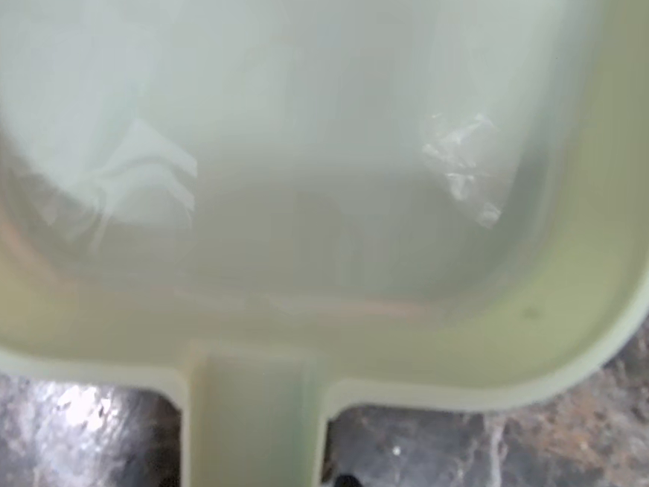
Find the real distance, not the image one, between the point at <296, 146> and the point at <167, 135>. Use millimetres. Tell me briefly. It comes to 24 millimeters.
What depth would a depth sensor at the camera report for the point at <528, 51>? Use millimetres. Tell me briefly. 96 millimeters or so.
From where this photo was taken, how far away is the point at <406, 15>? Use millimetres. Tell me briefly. About 92 millimeters.
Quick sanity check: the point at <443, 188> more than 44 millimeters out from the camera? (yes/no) Yes.
